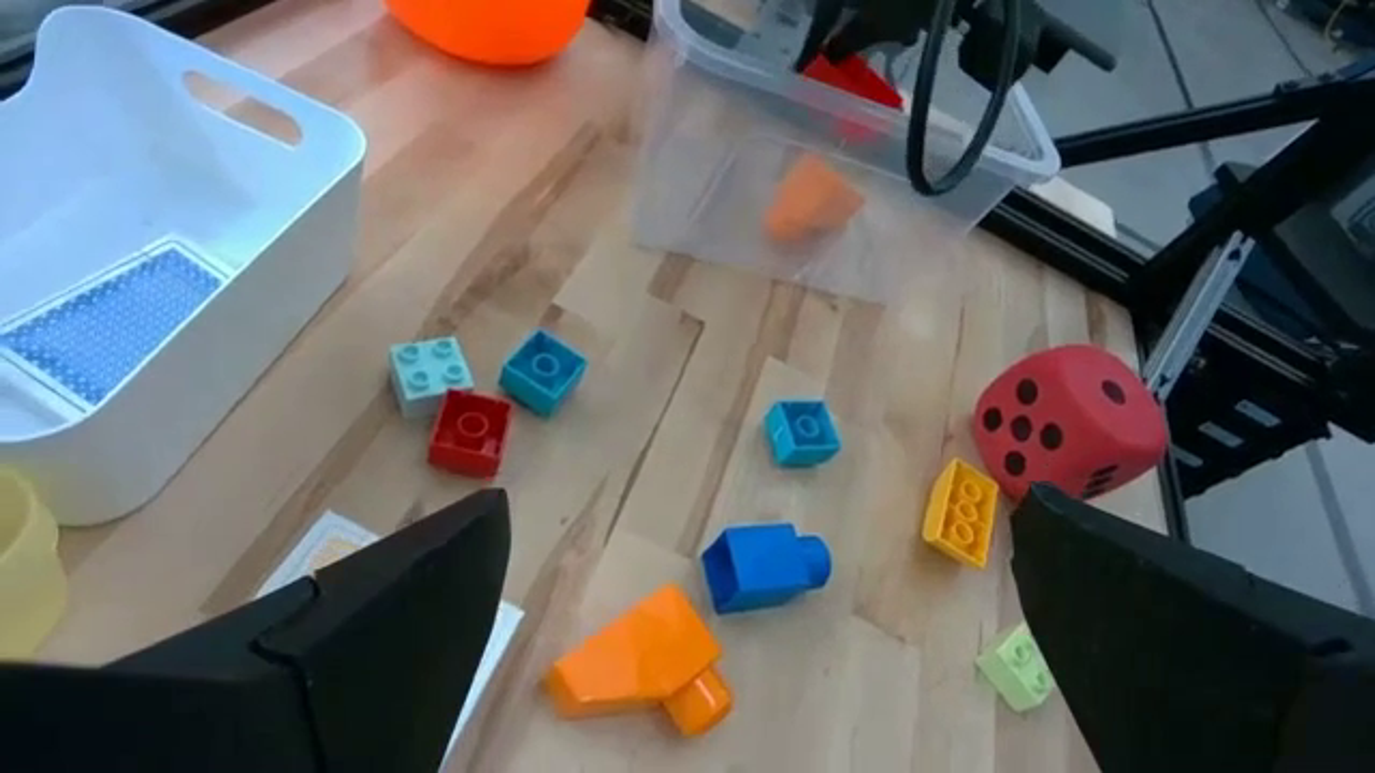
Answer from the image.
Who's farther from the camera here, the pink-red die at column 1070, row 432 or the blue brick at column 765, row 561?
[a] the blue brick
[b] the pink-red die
[b]
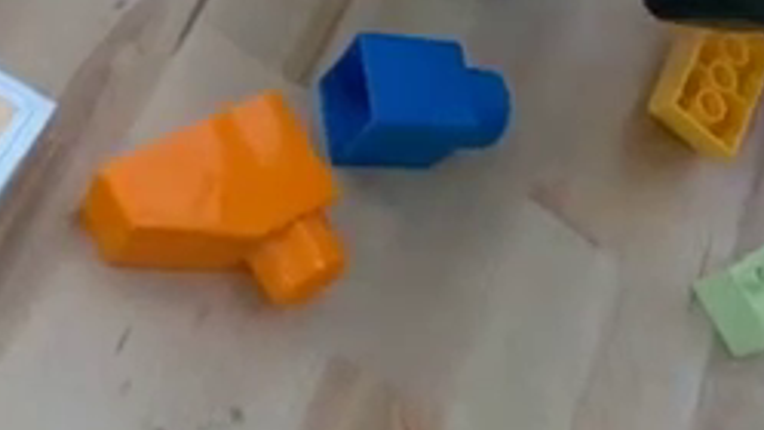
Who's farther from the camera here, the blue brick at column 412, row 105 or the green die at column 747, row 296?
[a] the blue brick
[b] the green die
[b]
